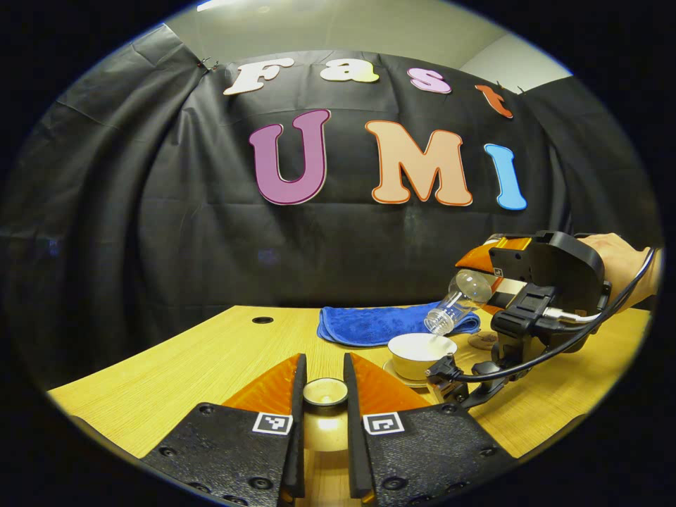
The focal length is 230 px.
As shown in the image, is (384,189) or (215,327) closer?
(215,327)

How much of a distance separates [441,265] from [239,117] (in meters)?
0.896

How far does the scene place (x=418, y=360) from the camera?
21.1 cm

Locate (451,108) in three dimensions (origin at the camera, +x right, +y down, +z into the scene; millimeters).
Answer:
(468, -665, 643)

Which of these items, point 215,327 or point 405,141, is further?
point 405,141

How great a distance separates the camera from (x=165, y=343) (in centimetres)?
29.7

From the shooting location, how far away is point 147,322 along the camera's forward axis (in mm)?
482

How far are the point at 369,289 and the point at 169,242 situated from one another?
0.634 metres

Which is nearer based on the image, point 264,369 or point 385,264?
point 264,369

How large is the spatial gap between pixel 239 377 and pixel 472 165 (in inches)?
35.65

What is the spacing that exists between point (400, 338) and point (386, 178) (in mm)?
512

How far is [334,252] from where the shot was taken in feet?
2.107

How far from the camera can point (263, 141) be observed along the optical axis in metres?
0.612

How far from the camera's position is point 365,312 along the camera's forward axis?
48.6 centimetres

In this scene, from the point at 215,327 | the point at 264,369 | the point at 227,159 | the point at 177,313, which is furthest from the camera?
the point at 227,159

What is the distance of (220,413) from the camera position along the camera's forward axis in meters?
0.058

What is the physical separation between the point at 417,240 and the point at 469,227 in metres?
0.194

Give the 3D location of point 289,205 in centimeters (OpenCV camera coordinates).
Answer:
(-14.1, -15.8, 63.0)

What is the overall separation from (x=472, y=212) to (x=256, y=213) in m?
0.684

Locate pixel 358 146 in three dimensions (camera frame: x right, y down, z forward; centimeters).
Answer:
(6.6, -37.4, 61.7)

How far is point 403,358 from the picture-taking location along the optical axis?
0.736 ft

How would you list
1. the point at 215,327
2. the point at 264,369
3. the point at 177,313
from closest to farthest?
the point at 264,369
the point at 215,327
the point at 177,313

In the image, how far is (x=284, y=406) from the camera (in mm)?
78
